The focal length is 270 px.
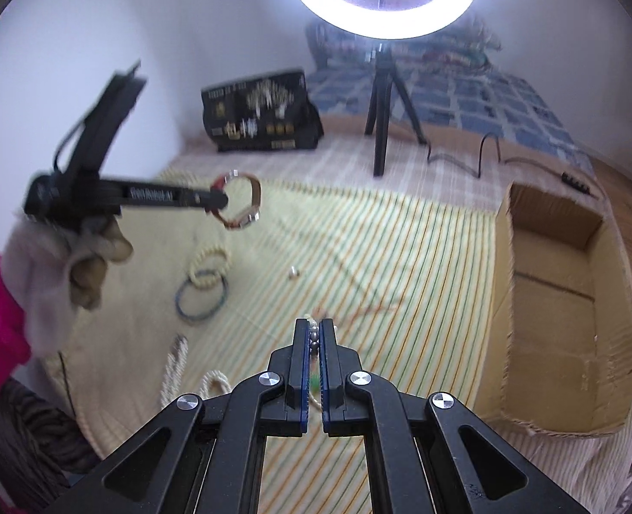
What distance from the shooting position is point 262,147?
47.3 centimetres

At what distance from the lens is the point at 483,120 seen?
0.502 meters

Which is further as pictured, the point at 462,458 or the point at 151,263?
the point at 151,263

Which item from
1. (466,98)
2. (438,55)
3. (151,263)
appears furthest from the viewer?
(438,55)

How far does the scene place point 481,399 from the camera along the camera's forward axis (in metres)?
0.156

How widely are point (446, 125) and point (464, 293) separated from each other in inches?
17.15

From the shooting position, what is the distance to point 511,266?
0.581 feet

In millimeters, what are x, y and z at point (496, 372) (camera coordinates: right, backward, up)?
(132, -148, -84)

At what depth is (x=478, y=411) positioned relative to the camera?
15.6cm

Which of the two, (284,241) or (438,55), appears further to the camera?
(438,55)

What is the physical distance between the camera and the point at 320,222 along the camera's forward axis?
331 mm

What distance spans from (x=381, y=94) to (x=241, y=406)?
1.316ft

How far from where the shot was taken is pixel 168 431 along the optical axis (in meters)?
0.051

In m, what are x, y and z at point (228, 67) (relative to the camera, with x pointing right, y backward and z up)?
(-0.253, -0.599, 0.554)

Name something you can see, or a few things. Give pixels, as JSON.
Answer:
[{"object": "cream bead bracelet", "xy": [209, 264]}, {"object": "beaded necklace", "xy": [314, 338]}, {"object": "small ring", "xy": [293, 271]}, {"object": "open cardboard box", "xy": [556, 312]}, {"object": "blue bangle", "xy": [202, 296]}]

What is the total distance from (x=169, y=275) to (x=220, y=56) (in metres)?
0.639

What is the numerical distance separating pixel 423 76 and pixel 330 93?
393 millimetres

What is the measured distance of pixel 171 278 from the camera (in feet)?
1.046
